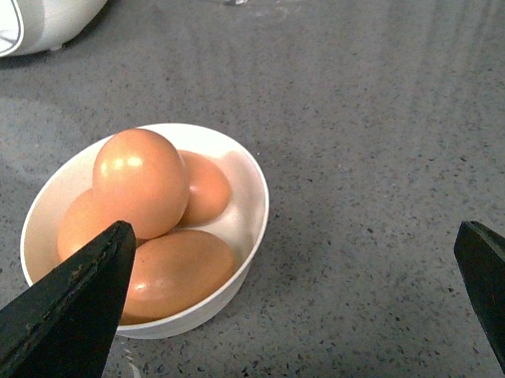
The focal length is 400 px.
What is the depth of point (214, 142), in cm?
22.4
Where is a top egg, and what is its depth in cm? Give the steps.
Position in the image: (141, 178)
Opposite edges: (104, 143), (180, 219)
Size in pixels = √((180 - 104)² + (219 - 143)²) = 107 px
Physical size ≈ 4.8 cm
Distance = focal length · physical size / size in pixels = 400 · 4.8 / 107 = 17.9 cm
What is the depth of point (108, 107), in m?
0.325
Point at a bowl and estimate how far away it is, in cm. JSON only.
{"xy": [241, 225], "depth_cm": 21.9}
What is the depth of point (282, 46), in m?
0.381
